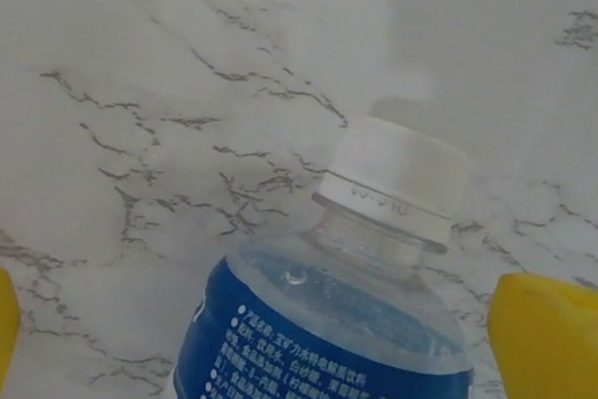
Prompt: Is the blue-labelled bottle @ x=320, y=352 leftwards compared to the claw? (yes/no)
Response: no

